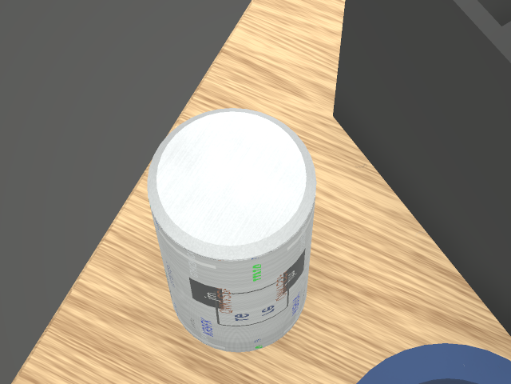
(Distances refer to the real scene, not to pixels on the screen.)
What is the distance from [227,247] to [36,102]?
110.4 centimetres

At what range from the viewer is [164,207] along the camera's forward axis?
1.351 ft

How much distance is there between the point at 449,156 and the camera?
18.41 inches

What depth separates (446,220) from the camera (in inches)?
20.02

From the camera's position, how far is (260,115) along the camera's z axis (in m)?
0.430

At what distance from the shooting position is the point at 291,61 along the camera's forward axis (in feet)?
1.916

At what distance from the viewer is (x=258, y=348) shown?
19.99 inches

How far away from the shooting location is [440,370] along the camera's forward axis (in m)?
0.483

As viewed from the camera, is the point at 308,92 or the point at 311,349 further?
the point at 308,92

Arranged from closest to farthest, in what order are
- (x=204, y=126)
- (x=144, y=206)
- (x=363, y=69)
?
(x=204, y=126)
(x=363, y=69)
(x=144, y=206)

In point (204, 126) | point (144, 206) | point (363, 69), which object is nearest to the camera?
point (204, 126)

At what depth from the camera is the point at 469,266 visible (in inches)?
20.26

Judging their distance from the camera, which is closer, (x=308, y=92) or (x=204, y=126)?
(x=204, y=126)

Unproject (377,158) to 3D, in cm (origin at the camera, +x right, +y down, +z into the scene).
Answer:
(6.1, -1.7, 54.5)

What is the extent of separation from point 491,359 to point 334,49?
194 mm

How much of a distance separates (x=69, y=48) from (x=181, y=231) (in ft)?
3.726

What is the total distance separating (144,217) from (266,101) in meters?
0.091

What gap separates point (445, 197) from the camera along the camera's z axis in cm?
49.5

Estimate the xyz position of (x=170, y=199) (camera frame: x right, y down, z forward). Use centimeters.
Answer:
(-3.3, 0.3, 41.3)

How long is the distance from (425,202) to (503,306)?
2.41 inches

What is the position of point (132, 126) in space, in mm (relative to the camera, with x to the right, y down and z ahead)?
(-165, -88, 1444)

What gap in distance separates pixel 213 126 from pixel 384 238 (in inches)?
5.74

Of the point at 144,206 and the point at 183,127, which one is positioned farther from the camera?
the point at 144,206
